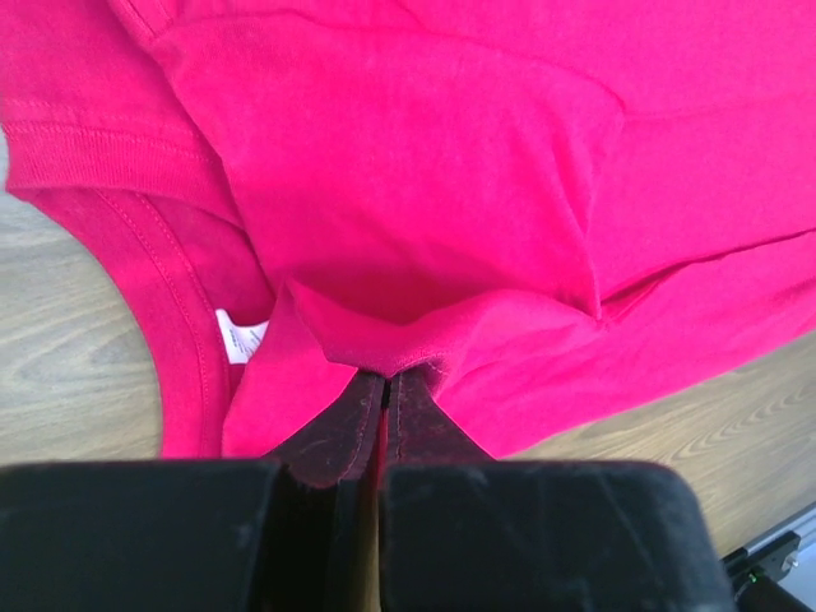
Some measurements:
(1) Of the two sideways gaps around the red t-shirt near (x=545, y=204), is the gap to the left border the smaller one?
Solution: no
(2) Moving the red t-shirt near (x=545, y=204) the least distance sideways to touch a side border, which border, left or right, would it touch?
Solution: right
